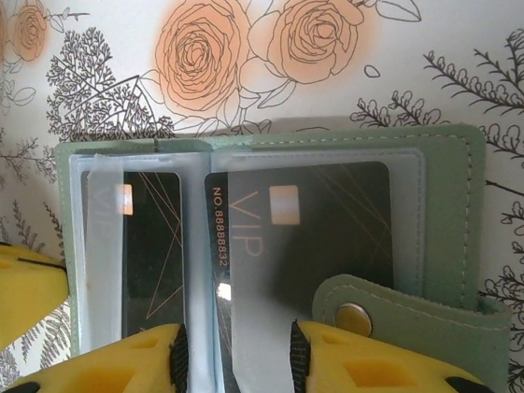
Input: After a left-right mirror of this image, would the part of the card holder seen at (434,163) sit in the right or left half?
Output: Left
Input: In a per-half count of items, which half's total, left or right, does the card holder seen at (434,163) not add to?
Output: Left
